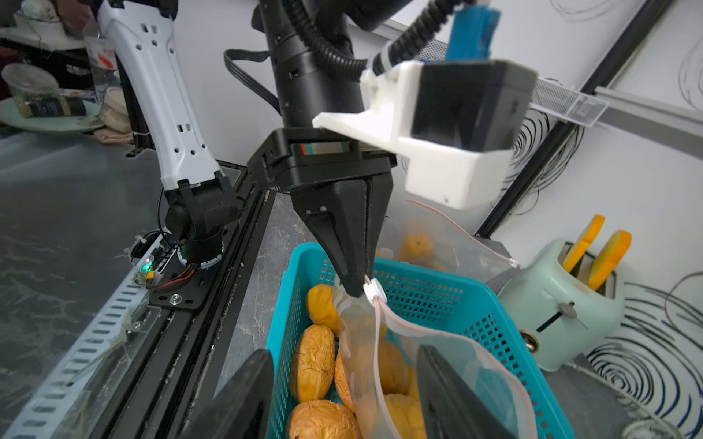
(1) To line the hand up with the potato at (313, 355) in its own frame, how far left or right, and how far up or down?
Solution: Left by 4 cm, then down by 20 cm
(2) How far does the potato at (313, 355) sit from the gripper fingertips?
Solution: Approximately 25 cm
